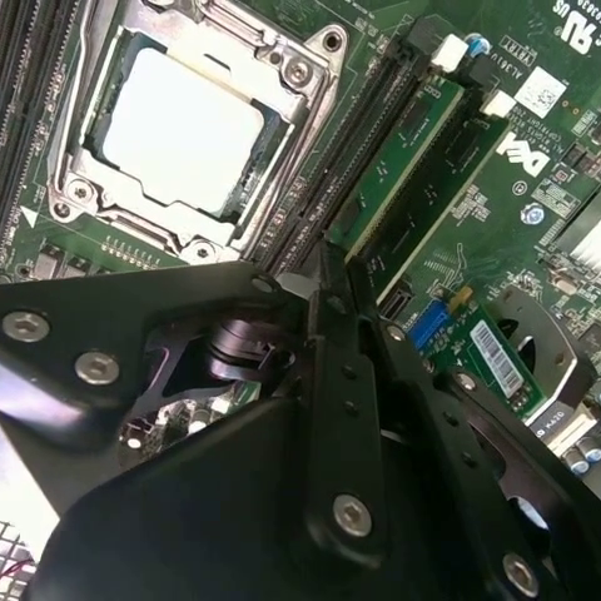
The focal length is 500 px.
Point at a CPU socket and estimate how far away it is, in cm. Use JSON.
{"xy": [198, 107], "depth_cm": 15.4}
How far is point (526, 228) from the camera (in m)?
0.183
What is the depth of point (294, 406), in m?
0.090
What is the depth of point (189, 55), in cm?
14.8
